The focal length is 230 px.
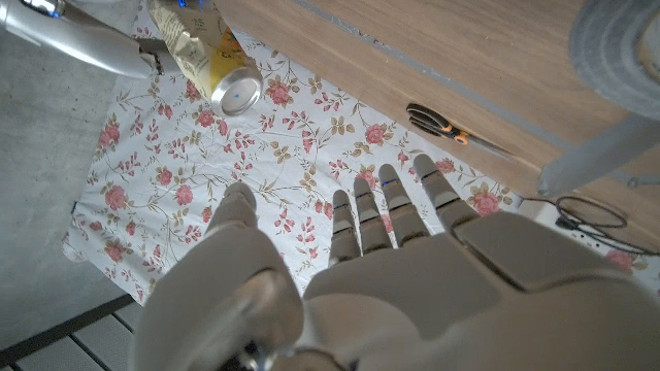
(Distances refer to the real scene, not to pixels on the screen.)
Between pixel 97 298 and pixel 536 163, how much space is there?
6.553 feet

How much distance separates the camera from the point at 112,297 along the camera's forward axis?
142.4 cm

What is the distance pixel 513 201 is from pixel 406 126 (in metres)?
0.296

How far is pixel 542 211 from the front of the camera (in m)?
0.475

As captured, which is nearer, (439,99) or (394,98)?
(439,99)

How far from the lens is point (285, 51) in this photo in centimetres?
60.3

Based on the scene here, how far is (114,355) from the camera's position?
1.204 meters

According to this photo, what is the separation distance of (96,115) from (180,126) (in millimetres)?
449

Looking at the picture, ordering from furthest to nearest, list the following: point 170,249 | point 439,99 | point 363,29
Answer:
point 170,249 → point 439,99 → point 363,29

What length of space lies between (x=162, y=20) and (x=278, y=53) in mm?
431

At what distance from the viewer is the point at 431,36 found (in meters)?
0.261

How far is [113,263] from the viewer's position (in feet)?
2.539

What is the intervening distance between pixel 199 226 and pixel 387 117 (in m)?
0.623

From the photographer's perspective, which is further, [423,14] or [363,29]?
[363,29]

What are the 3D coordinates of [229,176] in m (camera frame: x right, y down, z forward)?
(-0.286, -0.040, 0.689)

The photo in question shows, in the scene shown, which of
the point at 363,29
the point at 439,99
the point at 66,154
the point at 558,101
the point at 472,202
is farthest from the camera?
the point at 66,154

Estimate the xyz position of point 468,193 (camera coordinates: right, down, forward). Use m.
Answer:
(0.350, 0.004, 0.559)

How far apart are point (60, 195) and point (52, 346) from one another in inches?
30.23

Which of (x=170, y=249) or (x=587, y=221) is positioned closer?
(x=587, y=221)

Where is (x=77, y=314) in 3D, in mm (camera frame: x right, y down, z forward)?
(-1358, 625, 1265)

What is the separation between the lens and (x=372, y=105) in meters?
0.578

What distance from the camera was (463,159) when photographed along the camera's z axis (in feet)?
1.772

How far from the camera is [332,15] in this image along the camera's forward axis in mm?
338
